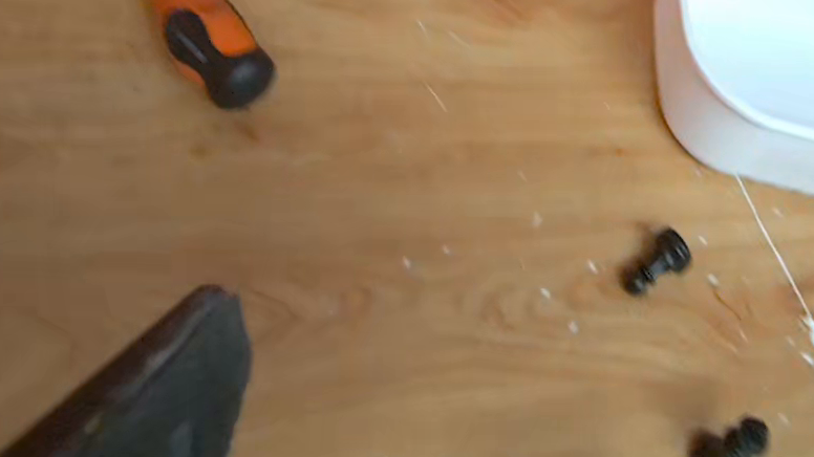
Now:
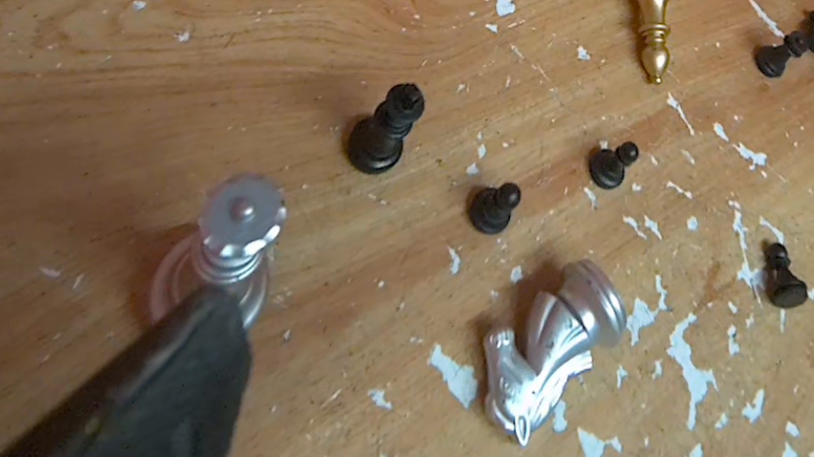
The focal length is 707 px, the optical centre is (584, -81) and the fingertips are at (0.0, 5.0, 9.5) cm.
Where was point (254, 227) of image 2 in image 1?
out of view
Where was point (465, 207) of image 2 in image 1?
out of view
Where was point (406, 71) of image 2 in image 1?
[738, 393]
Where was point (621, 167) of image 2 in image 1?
out of view
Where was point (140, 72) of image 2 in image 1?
[545, 354]
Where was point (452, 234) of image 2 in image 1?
out of view
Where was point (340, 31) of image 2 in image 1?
[682, 341]
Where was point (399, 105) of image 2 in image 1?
[747, 437]
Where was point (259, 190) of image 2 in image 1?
out of view
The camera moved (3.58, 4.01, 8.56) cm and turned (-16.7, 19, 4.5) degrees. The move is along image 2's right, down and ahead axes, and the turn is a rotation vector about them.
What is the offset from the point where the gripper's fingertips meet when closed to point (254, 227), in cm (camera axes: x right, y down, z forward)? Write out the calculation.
Match in image 1: out of view, so can't triangulate
Depth ≈ 16.5 cm
Right of the camera ≈ -7.7 cm
Down from the camera ≈ 6.8 cm
From the fingertips = (right, down, depth) - fingertips = (-7.7, 6.8, 16.5) - (0.0, 5.0, 9.5) = (-7.7, 1.8, 7.0) cm
Between the fingers? no
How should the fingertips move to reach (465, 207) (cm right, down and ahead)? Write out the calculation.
Match in image 1: out of view, so can't triangulate
Depth ≈ 26.3 cm
Right of the camera ≈ -4.5 cm
Down from the camera ≈ 10.1 cm
From the fingertips = (right, down, depth) - fingertips = (-4.5, 10.1, 26.3) - (0.0, 5.0, 9.5) = (-4.5, 5.1, 16.8) cm
Between the fingers? no
